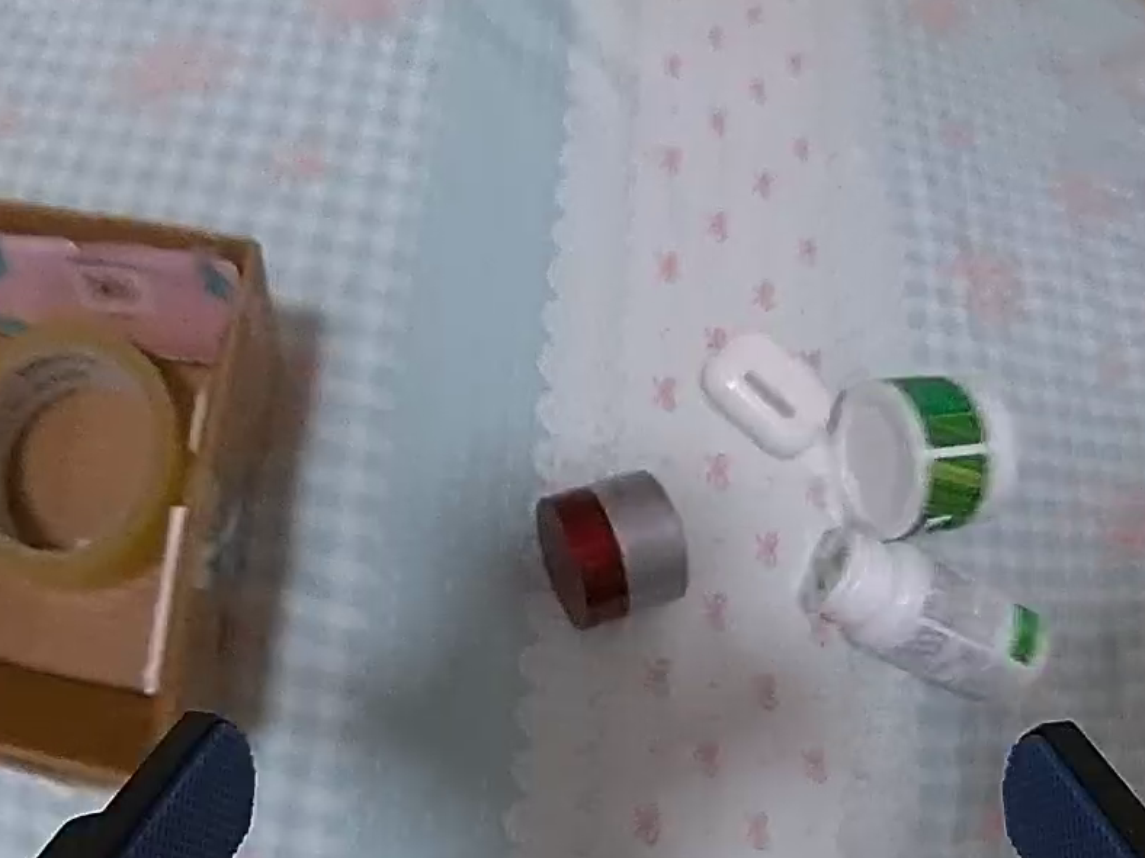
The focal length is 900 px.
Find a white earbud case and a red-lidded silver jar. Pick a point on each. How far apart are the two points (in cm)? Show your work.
White earbud case: pixel (763, 385), depth ≈ 33.0 cm
Red-lidded silver jar: pixel (613, 546), depth ≈ 25.9 cm
Difference across the image ≈ 7.7 cm
Depth difference = 33.0 - 25.9 = 7.1 cm
Distance = sqrt(difference across the image^2 + depth difference^2) = sqrt(7.7^2 + 7.1^2) = 10.5 cm
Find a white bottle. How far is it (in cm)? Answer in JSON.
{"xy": [930, 616], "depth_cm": 29.6}
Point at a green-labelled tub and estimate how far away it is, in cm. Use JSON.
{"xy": [914, 455], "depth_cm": 30.9}
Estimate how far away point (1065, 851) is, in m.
0.087
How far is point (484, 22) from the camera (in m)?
0.347
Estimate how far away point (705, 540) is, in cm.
31.1
